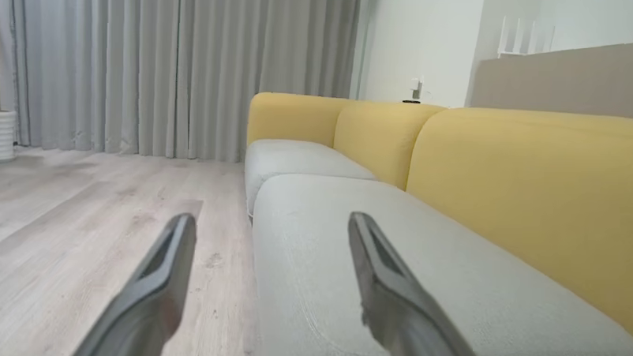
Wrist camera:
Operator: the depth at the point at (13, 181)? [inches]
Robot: 80.6 inches
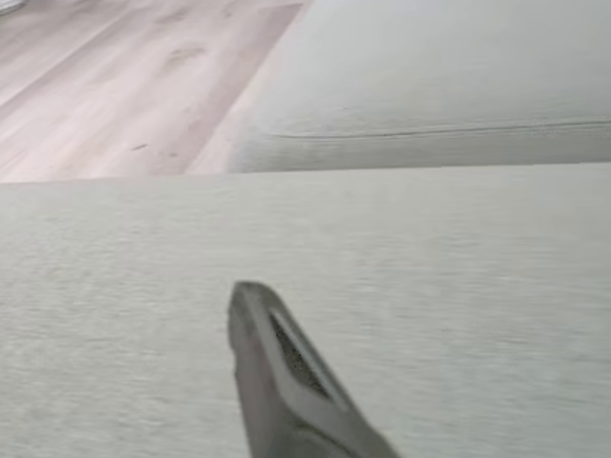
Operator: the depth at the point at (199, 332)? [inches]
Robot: 11.2 inches
